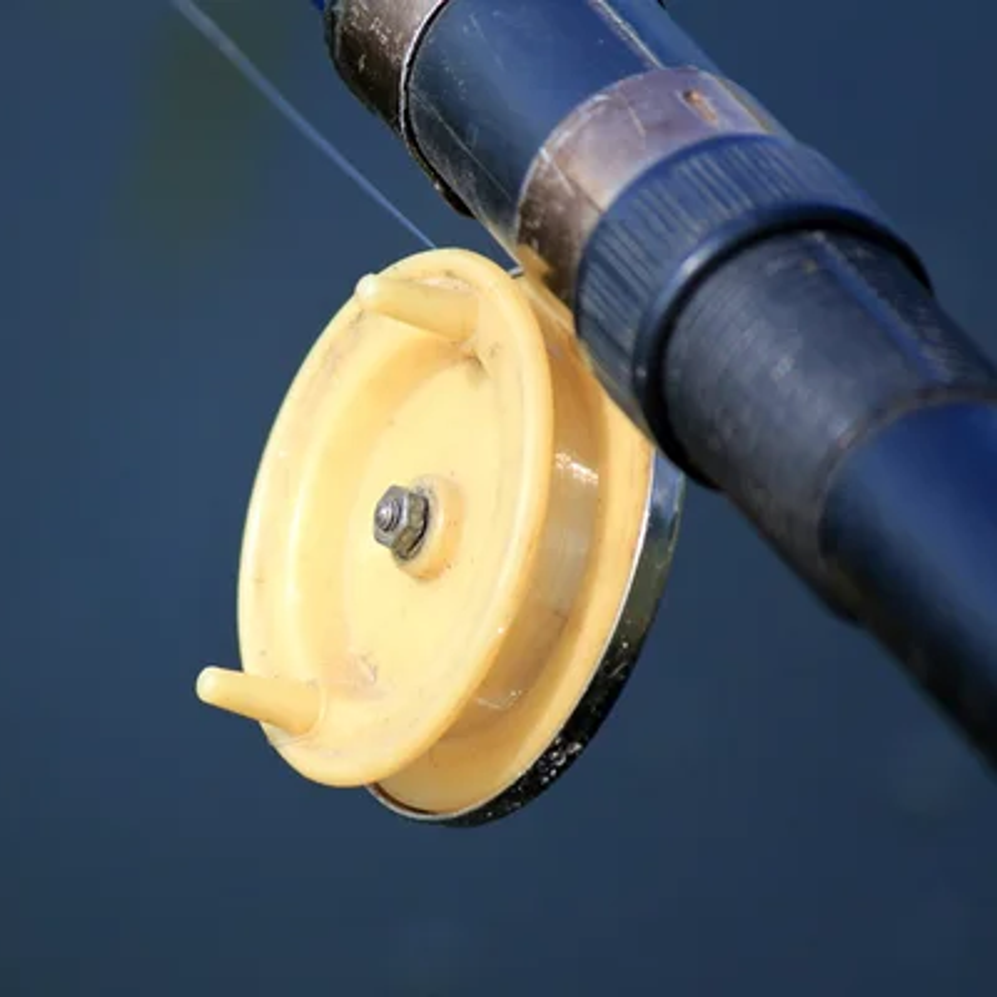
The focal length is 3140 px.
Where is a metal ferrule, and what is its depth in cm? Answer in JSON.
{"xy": [616, 160], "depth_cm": 34.3}
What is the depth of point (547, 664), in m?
0.399
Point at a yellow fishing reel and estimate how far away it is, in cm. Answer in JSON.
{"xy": [447, 549], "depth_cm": 40.3}
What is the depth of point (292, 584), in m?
0.439
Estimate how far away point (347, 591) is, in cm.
43.7
